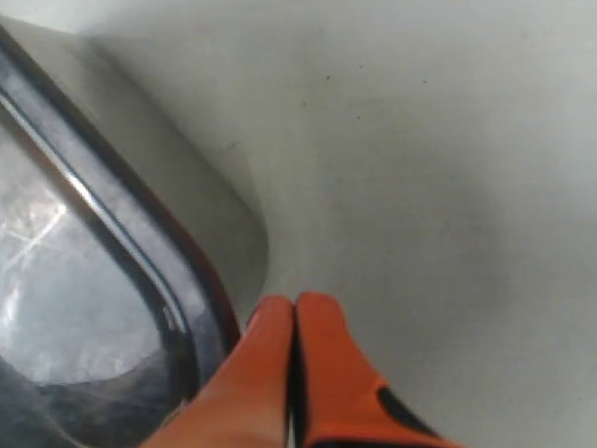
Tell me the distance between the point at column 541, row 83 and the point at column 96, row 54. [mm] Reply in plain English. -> Approximately 149 millimetres.
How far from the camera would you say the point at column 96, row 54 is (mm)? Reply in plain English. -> That's 199 millimetres.
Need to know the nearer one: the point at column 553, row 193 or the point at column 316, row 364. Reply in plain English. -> Should be the point at column 316, row 364.
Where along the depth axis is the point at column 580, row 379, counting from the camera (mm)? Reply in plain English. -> Approximately 164 millimetres.
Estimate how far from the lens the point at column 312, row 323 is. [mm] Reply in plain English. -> 101 millimetres.
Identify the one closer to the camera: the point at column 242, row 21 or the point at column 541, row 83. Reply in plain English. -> The point at column 541, row 83 is the nearer one.
